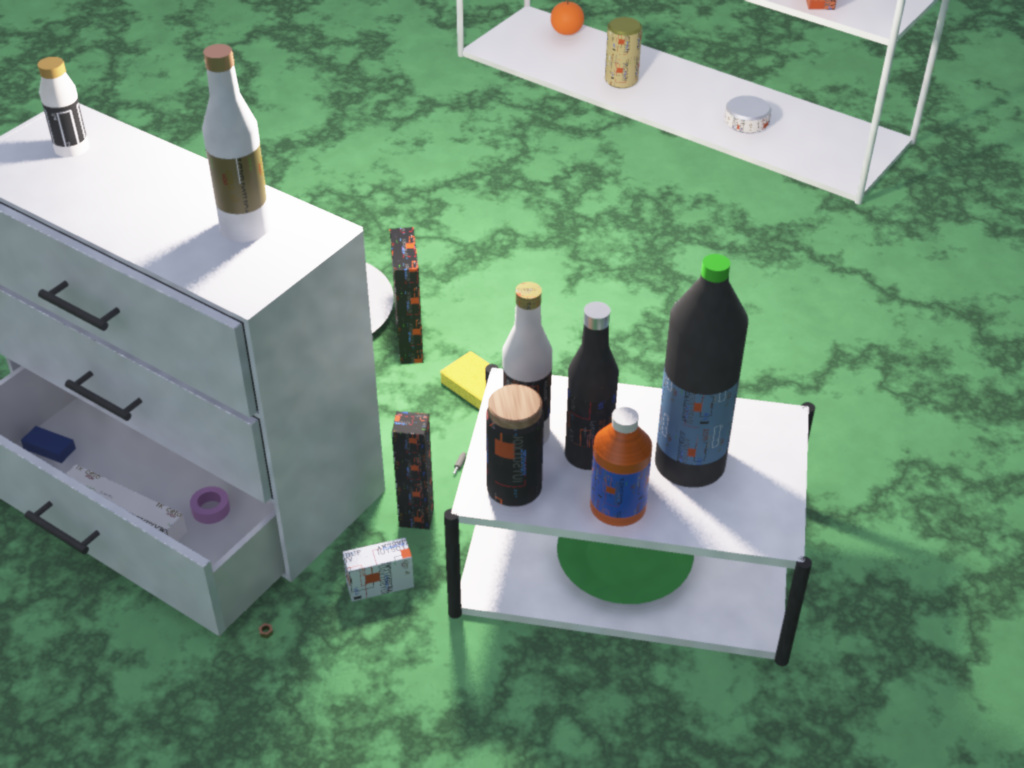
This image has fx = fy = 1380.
(1) Compute the depth of the bottle at (590, 387) in camera coordinates. Tell me briefly.
Solution: The depth is 1.60 metres.
(2) From the camera, how far is the box at (378, 569)? Tell me briefly.
Solution: Roughly 1.75 metres.
(3) How much distance separates the camera from the jar at (514, 445)? Tell me briefly.
Solution: Roughly 1.57 metres.
(4) i need the depth for the spot at pixel (178, 392)
Tell me briefly.
Solution: The camera is 1.66 metres from the spot at pixel (178, 392).
(5) Quick one: depth of the spot at pixel (710, 115)? Tell me briefly.
Solution: Estimated at 2.62 metres.
(6) Could you estimate how far the spot at pixel (333, 741) is from the camera? Tell me briefly.
Solution: Close to 1.63 metres.
(7) Need depth of the spot at pixel (170, 499) from the camera. Tell me briefly.
Solution: Looks like 1.90 metres.
(8) How far is the spot at pixel (714, 541) from me, looking through this camera? Tell me briefly.
Solution: Close to 1.61 metres.
